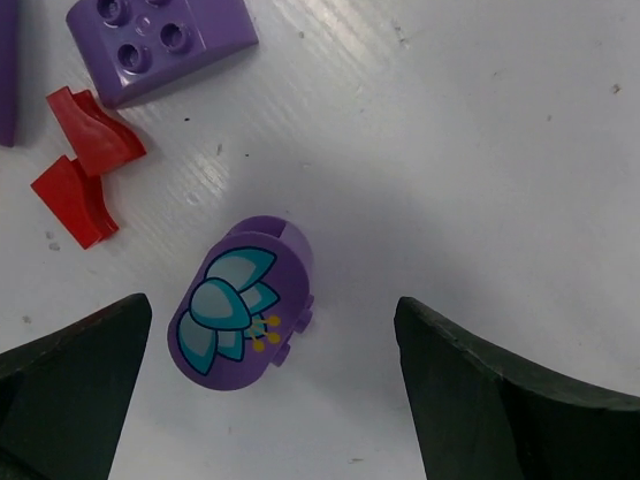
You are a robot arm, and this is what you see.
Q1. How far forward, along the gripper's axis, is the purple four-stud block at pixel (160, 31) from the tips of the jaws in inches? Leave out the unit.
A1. 2.5

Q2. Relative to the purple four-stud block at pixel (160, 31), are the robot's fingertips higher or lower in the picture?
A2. lower

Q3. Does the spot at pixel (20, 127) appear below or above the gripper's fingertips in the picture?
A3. above

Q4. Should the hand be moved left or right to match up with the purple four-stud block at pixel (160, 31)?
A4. left

